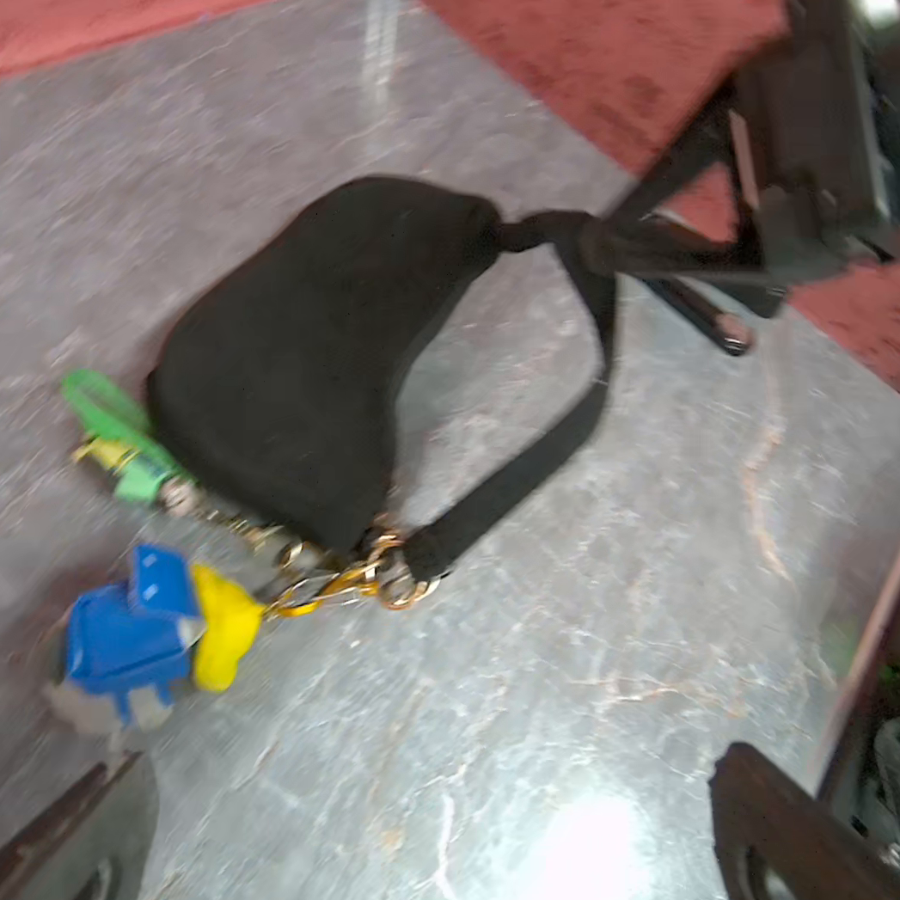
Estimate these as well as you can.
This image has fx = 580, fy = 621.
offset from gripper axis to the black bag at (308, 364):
2.8 inches to the left, 1.0 inches down
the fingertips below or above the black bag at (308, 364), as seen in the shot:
below
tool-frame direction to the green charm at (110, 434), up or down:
down
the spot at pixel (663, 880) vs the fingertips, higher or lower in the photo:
lower
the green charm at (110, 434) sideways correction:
6.8 inches to the left
